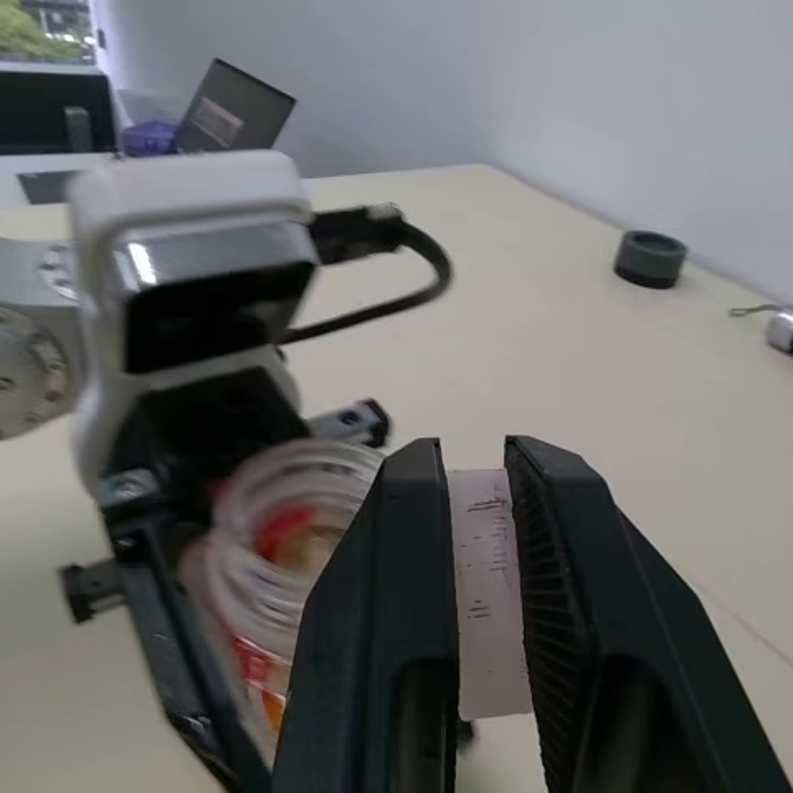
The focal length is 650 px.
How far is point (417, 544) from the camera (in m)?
0.067
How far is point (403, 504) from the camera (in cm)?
7.2
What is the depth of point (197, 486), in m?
0.152
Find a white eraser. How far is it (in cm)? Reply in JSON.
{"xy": [484, 585], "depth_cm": 8.4}
